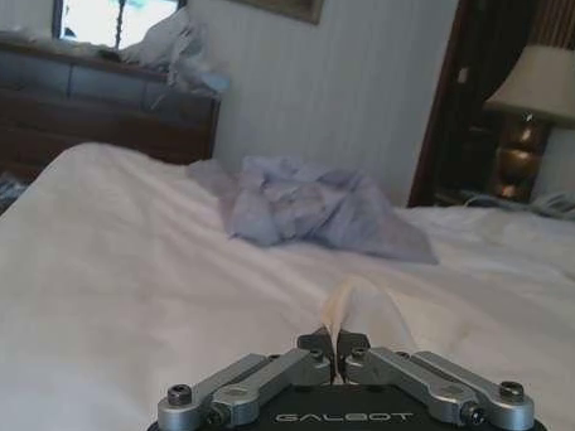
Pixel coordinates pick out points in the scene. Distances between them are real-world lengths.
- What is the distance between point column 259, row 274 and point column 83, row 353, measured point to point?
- 28.1 centimeters
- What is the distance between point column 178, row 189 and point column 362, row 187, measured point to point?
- 37.6 centimeters
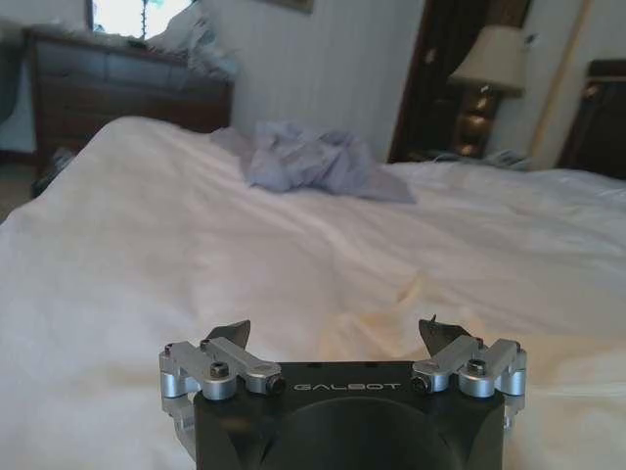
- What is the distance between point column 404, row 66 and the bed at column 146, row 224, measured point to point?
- 345.1 centimeters
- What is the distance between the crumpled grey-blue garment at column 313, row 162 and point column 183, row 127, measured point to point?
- 207.0 centimeters
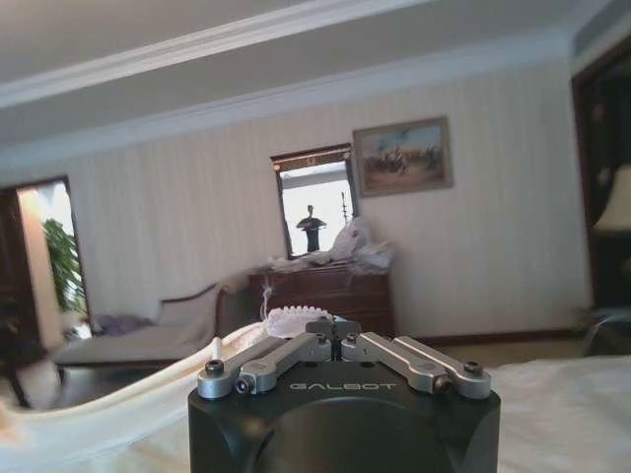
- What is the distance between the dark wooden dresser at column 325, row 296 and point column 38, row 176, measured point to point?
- 351.5 centimeters
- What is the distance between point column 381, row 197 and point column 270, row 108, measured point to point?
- 131.5 centimeters
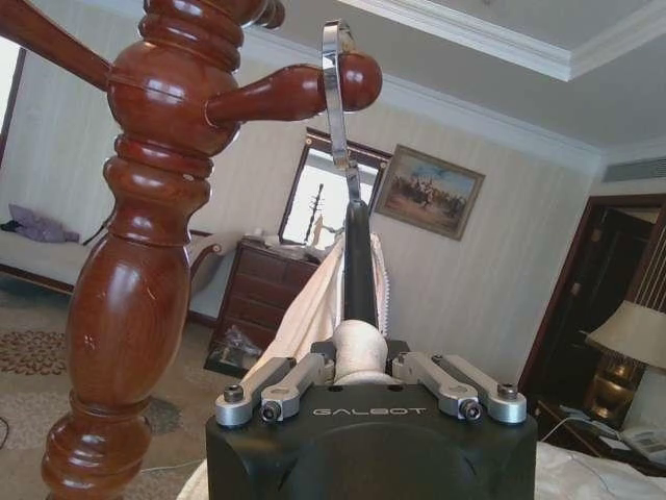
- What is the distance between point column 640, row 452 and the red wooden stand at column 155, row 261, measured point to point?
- 263.9 centimeters
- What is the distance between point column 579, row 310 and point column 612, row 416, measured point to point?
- 128.6 centimeters
